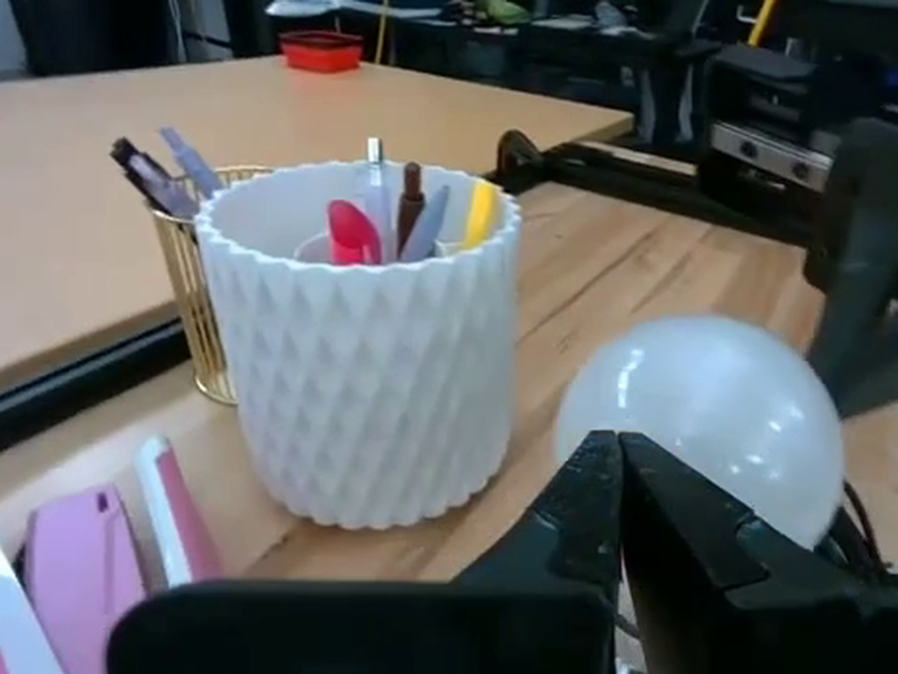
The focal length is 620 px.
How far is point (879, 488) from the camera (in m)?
0.304
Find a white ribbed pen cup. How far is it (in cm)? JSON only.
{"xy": [369, 346], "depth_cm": 20.6}
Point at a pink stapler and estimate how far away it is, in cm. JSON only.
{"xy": [83, 567], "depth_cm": 20.4}
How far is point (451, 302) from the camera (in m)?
0.211
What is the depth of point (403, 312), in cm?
20.4
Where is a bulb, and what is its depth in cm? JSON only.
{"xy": [701, 383], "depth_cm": 13.1}
